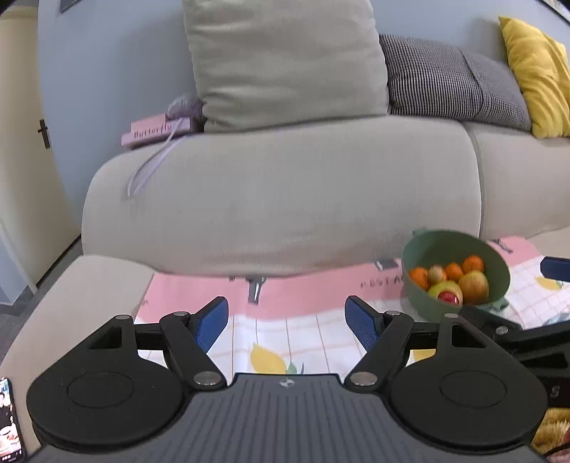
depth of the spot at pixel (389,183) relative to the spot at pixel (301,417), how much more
43.2 cm

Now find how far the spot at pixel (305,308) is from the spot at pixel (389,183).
27.9 cm

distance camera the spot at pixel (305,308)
41.5 cm

